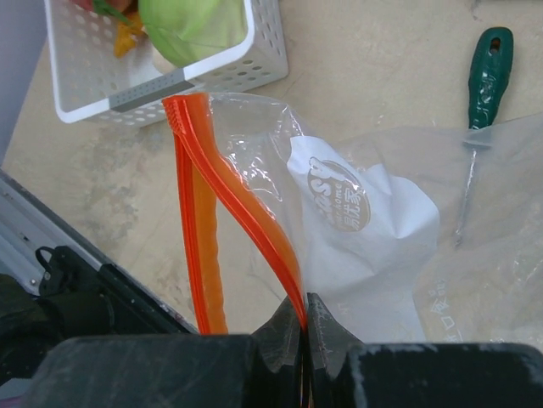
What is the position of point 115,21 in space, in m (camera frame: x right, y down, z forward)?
(-0.167, -0.197, 0.418)

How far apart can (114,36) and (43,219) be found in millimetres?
242

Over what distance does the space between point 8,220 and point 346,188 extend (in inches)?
19.18

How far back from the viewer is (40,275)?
48.3 centimetres

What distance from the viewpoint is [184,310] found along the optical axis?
1.277 ft

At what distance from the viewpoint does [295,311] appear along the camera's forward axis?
11.0cm

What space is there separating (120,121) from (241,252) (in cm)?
17.6

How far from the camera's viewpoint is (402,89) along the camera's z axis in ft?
0.97

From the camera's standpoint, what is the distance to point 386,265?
0.27 metres

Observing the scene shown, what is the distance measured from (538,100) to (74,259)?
48.8 cm

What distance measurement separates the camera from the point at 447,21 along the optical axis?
0.919 ft

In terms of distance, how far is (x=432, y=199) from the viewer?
281 millimetres

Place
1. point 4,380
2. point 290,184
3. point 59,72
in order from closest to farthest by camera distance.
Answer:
1. point 290,184
2. point 4,380
3. point 59,72

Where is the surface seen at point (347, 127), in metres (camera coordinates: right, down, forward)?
(0.067, -0.066, 0.316)

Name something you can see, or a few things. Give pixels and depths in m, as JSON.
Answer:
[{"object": "zip-top bag", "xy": [537, 213], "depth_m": 0.246}, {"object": "green-handled screwdriver", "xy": [486, 71], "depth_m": 0.246}]

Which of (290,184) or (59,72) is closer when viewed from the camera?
(290,184)

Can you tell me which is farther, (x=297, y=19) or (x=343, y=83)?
(x=297, y=19)

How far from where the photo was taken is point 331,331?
0.305 ft
